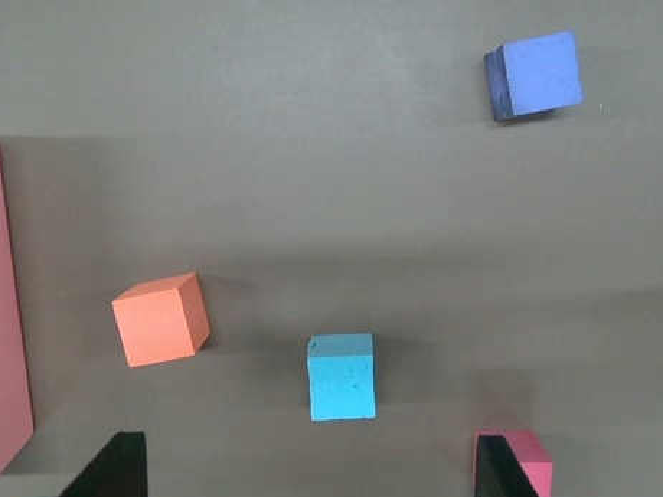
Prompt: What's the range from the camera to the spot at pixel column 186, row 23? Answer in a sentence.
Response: The z-distance from the camera to the spot at pixel column 186, row 23 is 0.497 m.

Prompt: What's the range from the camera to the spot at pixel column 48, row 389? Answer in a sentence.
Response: The z-distance from the camera to the spot at pixel column 48, row 389 is 0.564 m.

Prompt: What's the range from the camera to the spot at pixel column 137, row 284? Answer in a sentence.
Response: The z-distance from the camera to the spot at pixel column 137, row 284 is 0.542 m.

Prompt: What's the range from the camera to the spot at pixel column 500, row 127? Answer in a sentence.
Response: The z-distance from the camera to the spot at pixel column 500, row 127 is 0.508 m.

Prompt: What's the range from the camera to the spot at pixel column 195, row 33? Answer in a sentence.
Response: The z-distance from the camera to the spot at pixel column 195, row 33 is 0.499 m.

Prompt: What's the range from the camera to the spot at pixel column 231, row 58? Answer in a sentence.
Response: The z-distance from the camera to the spot at pixel column 231, row 58 is 0.502 m.

